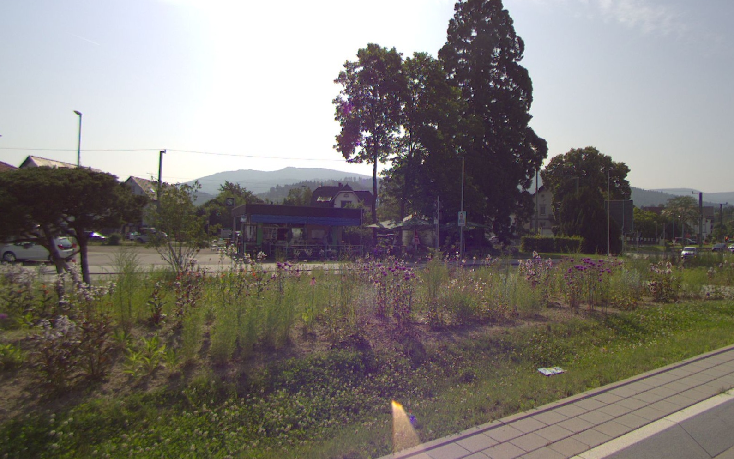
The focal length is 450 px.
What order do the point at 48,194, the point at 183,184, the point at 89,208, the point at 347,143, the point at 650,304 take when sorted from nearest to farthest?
1. the point at 48,194
2. the point at 89,208
3. the point at 650,304
4. the point at 183,184
5. the point at 347,143

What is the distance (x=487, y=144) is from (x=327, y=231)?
71.3ft

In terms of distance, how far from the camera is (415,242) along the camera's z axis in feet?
121

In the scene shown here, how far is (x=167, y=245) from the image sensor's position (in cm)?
1284

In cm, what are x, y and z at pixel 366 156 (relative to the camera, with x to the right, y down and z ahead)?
(-2, -584, 3740)

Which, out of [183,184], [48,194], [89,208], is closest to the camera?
[48,194]

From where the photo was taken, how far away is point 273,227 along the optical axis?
111 ft

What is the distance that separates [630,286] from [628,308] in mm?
1618

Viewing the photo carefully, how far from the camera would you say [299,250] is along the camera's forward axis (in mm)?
34677

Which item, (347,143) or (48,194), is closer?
(48,194)

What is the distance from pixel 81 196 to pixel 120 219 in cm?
113

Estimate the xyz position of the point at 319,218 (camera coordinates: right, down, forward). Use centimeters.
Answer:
(-336, -80, 3250)

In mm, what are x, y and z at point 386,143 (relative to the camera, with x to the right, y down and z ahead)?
(1653, -6983, 38309)

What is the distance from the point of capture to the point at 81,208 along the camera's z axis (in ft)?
21.9

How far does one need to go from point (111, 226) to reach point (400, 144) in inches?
1277

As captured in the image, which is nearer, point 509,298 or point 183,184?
point 509,298

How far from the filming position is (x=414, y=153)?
34845mm

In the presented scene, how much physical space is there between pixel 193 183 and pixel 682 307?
39.2ft

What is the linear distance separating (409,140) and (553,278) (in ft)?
96.2

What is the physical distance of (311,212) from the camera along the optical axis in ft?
106

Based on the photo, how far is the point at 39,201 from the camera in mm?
6350

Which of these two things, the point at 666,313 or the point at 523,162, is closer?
the point at 666,313

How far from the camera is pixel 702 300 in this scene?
8.50 metres
